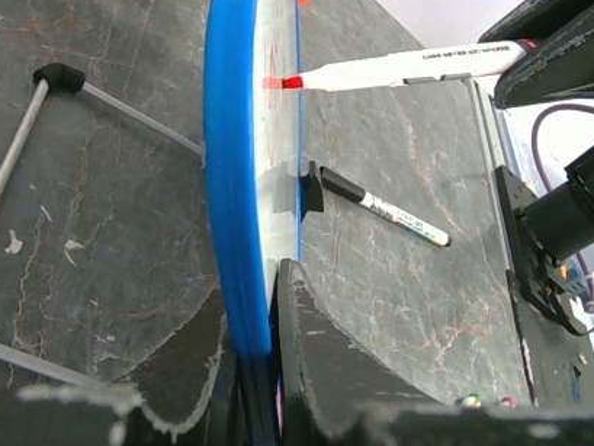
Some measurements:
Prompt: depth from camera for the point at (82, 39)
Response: 13.0in

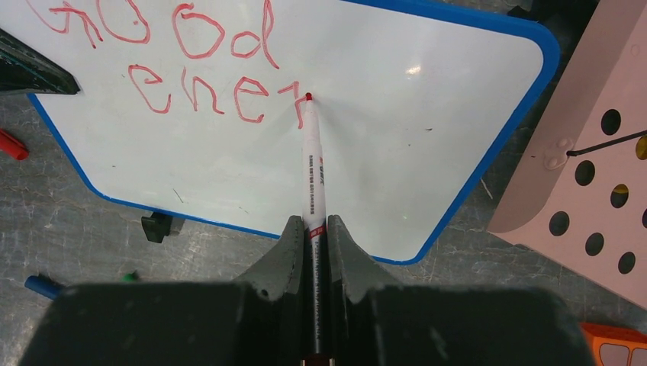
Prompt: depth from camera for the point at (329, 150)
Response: 8.2in

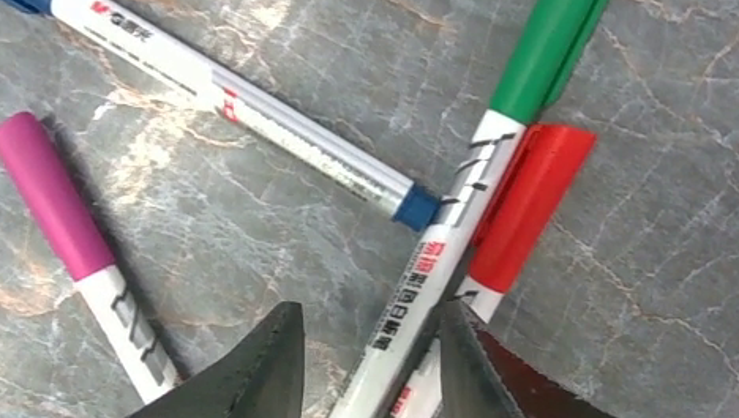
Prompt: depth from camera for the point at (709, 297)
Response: 6.4in

